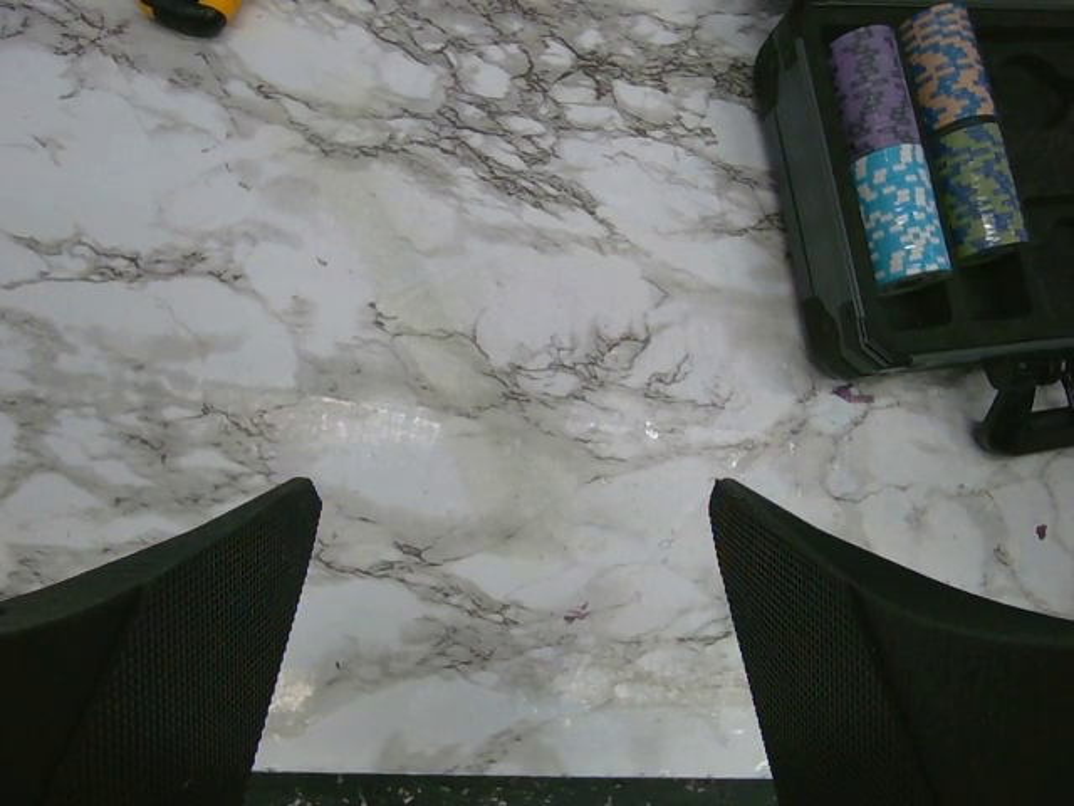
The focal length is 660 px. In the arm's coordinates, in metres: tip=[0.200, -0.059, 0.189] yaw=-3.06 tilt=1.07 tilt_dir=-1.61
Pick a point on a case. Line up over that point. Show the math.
Case: at (1001, 314)
Going straight down, the gripper lands at: (451, 517)
Offset right in the picture ≈ 0.297 m
Offset up in the picture ≈ 0.109 m
Picture right, in the arm's axes = (cos(yaw), sin(yaw)) = (cos(-3.06), sin(-3.06)) = (-0.997, -0.082)
Picture up, in the arm's axes = (-sin(yaw), cos(yaw)) = (0.082, -0.997)
Move = offset right × picture right + offset up × picture up = 0.297 × (-0.997, -0.082) + 0.109 × (0.082, -0.997) = (-0.287, -0.133) m
New position = tip + move = (0.200, -0.059) + (-0.287, -0.133) = (-0.087, -0.192) m
Length of the move = √((-0.287)² + (-0.133)²) = 0.316 m
Lined up before the move (within 0.02 m)? 0.316 ≥ 0.02, so no
